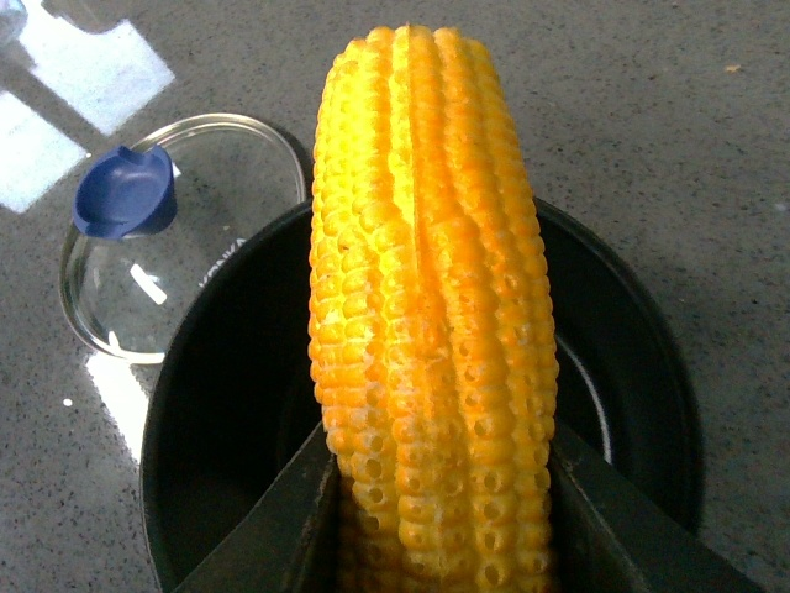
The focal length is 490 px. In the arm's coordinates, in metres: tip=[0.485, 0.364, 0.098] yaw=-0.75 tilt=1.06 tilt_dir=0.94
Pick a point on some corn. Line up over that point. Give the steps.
Corn: at (426, 310)
Spot straight below the gripper: (433, 412)
Gap right in the picture ≈ 0.003 m
Gap up in the picture ≈ 0.006 m
Picture right, in the arm's axes = (cos(yaw), sin(yaw)) = (cos(-0.75), sin(-0.75)) = (0.732, -0.682)
Picture up, in the arm's axes = (-sin(yaw), cos(yaw)) = (0.682, 0.732)
Move = gap right × picture right + gap up × picture up = 0.003 × (0.732, -0.682) + 0.006 × (0.682, 0.732) = (0.006, 0.002) m
Goal = tip + move = (0.485, 0.364) + (0.006, 0.002) = (0.491, 0.366) m
Distance to move = √(0.006² + 0.002²) = 0.006 m
Lined up before the move (within 0.02 m)? 0.006 < 0.02, so yes
